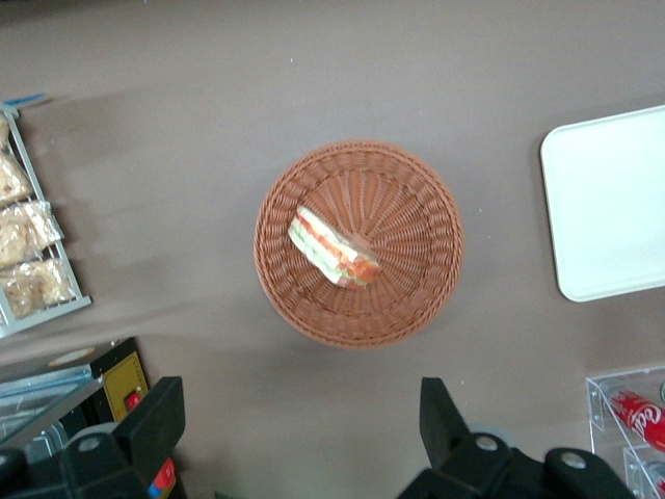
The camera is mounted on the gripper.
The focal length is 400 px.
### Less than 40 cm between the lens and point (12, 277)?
no

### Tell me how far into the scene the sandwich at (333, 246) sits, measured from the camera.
About 51.4 cm.

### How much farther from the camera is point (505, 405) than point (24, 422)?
17.0 cm more distance.

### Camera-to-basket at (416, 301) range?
Looks like 59.4 cm.

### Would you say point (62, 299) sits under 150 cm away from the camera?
yes

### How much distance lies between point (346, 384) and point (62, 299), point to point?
~46.0 cm

